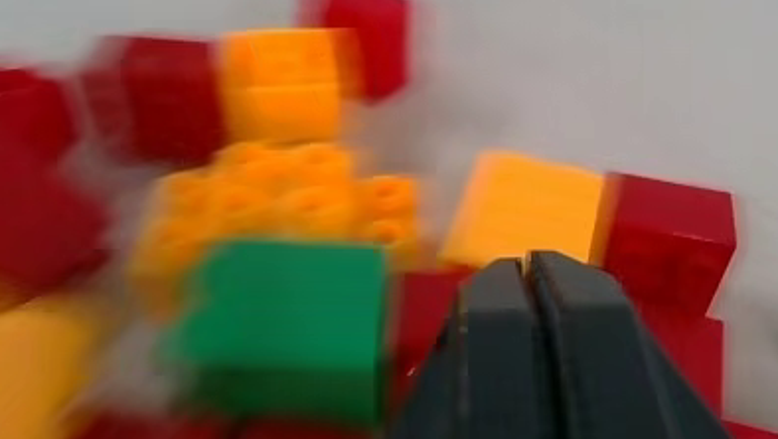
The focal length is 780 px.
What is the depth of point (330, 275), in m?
0.157
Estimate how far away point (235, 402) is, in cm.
14.8
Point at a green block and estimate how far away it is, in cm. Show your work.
Location: (283, 335)
Edges: (179, 326), (382, 335)
Span in pixels = sqrt((382 - 179)**2 + (335 - 326)**2) = 203 px
Real span ~ 3.8 cm
Depth = focal length * real span / span in pixels = 780 * 3.8 / 203 = 14.6 cm
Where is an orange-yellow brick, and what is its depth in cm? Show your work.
Location: (524, 206)
Edges: (460, 203), (592, 230)
Span in pixels = sqrt((592 - 460)**2 + (230 - 203)**2) = 135 px
Real span ~ 3.1 cm
Depth = focal length * real span / span in pixels = 780 * 3.1 / 135 = 17.9 cm
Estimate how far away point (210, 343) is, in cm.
14.4
